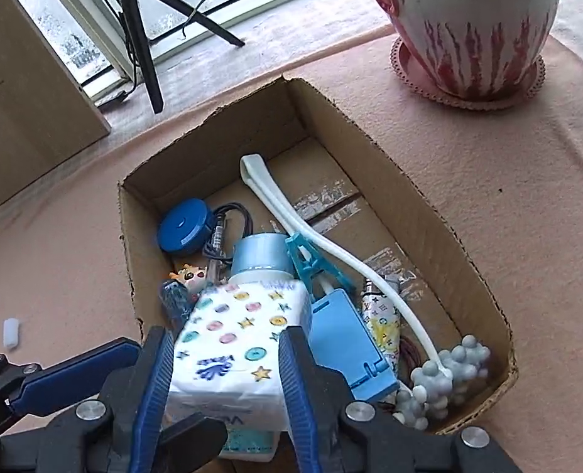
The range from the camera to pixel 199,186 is 32.0 cm.
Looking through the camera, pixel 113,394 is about 8.0 cm away.
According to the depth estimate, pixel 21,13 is 32.3 cm from the camera.
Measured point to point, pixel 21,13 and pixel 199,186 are 33.0 cm apart.
